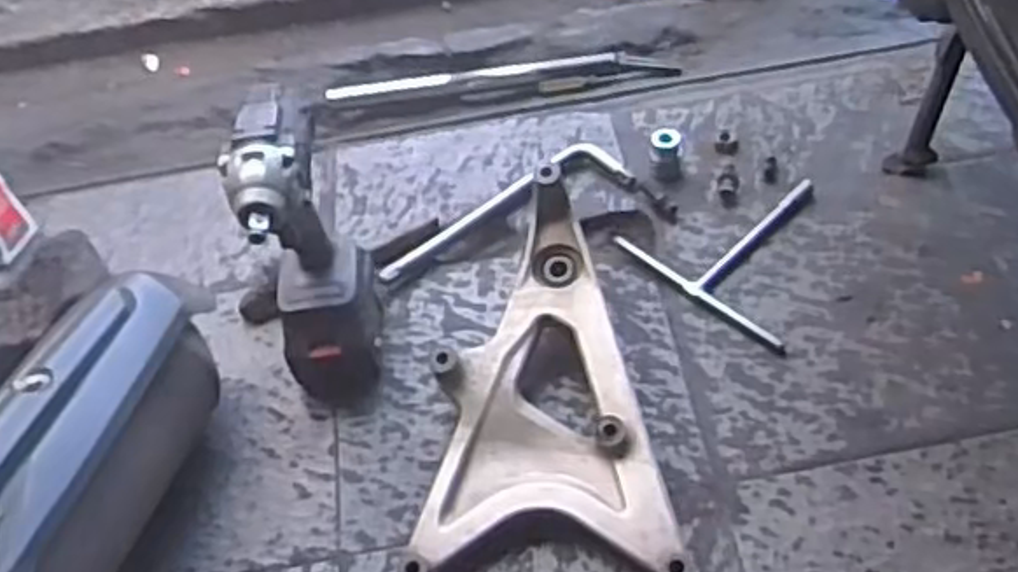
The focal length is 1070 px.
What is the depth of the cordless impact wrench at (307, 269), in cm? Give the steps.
Edge pixels: (250, 99), (362, 401)
True size parallel to the image plane ≈ 25.9 cm
Size in the image = sqrt((362 - 250)^2 + (401 - 99)^2) = 322 px
Depth = focal length * true size / size in the image = 1070 * 25.9 / 322 = 86.1 cm
